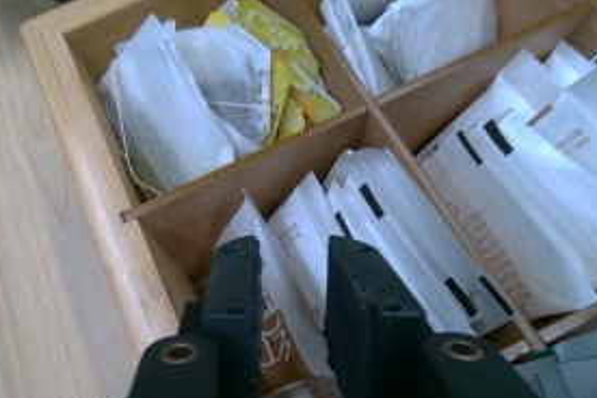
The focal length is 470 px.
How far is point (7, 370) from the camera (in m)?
0.19
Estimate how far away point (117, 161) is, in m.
0.14
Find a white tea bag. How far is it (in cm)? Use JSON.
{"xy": [226, 57], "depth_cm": 14.3}
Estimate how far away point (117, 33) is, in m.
0.15
